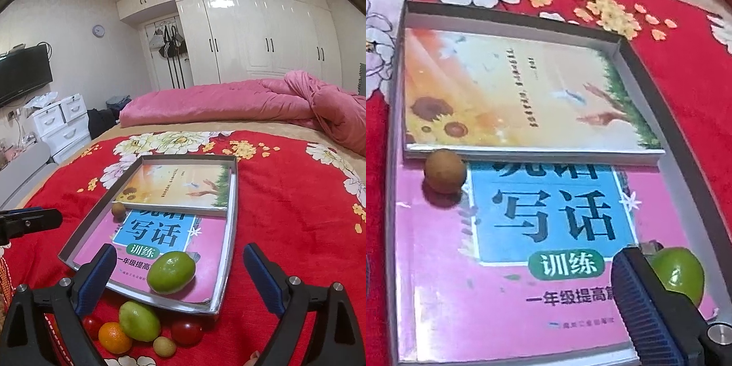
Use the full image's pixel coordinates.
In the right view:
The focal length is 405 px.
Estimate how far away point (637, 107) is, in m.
0.346
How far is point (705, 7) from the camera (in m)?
0.592
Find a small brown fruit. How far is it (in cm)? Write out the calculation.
Position in the image: (445, 178)
Edge pixels: (436, 194), (451, 151)
Size in pixels = sqrt((451 - 436)^2 + (194 - 151)^2) = 46 px
Real size ≈ 2.8 cm
Distance from the camera = focal length * real size / size in pixels = 405 * 2.8 / 46 = 24.7 cm
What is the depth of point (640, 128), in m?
0.323
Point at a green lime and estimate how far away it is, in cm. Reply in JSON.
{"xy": [680, 274], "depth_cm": 20.9}
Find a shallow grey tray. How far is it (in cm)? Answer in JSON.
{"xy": [699, 183], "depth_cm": 28.1}
